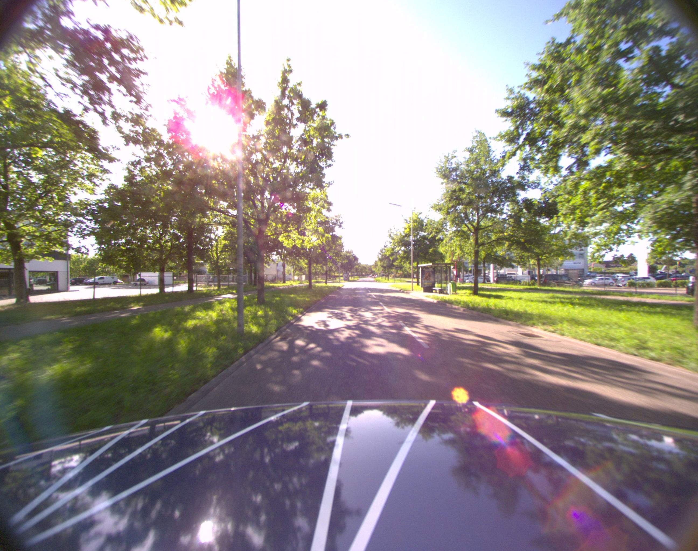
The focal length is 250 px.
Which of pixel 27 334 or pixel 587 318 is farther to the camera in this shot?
pixel 587 318

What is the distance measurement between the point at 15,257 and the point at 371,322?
68.4 ft

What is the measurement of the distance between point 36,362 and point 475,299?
653 inches

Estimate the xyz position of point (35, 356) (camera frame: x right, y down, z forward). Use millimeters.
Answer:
(-6101, 1516, 4751)

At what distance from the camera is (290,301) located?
14.5 m

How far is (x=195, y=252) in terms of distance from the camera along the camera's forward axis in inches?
805

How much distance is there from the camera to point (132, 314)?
10.0m

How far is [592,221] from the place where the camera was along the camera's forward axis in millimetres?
7494

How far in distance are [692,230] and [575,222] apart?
2.47 meters

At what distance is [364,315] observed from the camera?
10152 millimetres

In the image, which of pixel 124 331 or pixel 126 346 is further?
pixel 124 331

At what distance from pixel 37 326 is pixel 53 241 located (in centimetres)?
749

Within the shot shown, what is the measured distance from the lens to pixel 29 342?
5.54 metres

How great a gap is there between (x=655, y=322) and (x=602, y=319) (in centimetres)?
114

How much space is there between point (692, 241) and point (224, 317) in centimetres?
1443

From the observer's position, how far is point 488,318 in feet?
30.2

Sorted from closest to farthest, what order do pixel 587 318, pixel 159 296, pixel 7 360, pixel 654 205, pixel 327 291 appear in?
pixel 7 360, pixel 654 205, pixel 587 318, pixel 159 296, pixel 327 291

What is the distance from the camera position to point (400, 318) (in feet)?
30.6

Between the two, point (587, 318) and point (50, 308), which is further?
point (50, 308)

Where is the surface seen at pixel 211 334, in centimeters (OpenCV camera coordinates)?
(-374, 151, 659)

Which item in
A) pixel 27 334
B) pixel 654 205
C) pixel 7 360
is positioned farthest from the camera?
pixel 27 334

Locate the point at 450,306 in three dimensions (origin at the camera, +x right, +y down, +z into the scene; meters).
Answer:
(5.20, 1.46, 12.79)

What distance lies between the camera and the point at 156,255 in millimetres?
18361
